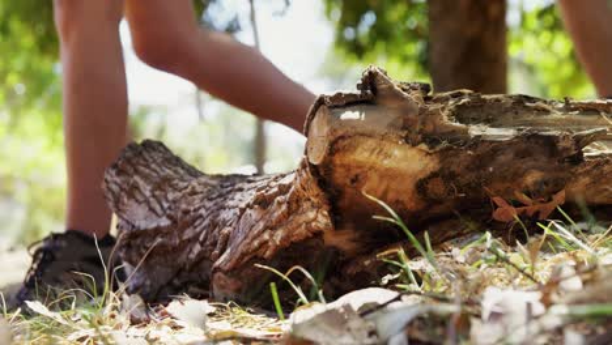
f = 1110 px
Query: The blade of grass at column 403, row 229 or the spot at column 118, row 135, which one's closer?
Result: The blade of grass at column 403, row 229.
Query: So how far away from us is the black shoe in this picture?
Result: Approx. 1.70 m.
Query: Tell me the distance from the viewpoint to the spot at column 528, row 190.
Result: Approx. 1.31 m.
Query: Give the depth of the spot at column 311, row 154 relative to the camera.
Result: Approx. 1.26 m.
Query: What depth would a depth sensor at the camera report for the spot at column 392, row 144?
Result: Approx. 1.24 m.
